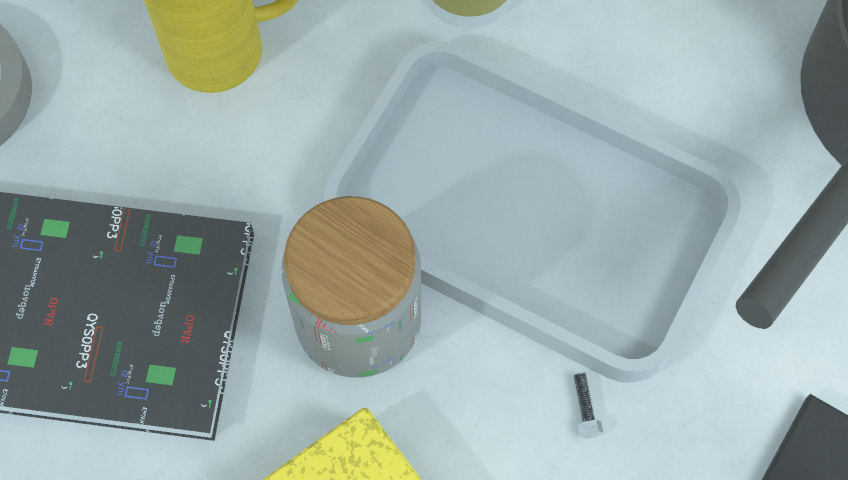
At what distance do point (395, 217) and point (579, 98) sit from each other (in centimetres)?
20.8

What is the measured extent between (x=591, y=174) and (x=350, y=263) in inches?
8.21

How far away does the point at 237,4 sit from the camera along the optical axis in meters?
0.83

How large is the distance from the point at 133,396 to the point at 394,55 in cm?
28.4

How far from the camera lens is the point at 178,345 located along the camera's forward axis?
0.82 metres

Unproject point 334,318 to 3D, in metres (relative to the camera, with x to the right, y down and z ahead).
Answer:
(-0.048, 0.042, 0.733)

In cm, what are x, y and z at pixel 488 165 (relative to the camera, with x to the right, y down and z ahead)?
(4.1, -4.8, 88.0)

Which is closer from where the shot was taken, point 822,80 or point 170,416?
point 170,416

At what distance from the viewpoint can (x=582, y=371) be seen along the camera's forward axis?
832mm

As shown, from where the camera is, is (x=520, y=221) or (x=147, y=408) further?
(x=520, y=221)

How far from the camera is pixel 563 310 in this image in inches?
33.19

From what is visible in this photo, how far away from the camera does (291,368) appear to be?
2.730 ft

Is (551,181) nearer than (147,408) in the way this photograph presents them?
No

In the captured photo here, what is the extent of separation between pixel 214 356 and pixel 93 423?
83mm

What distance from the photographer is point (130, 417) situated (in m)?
0.80

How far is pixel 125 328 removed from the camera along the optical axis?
82.1 cm

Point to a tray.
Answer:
(542, 208)

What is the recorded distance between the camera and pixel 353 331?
2.445ft
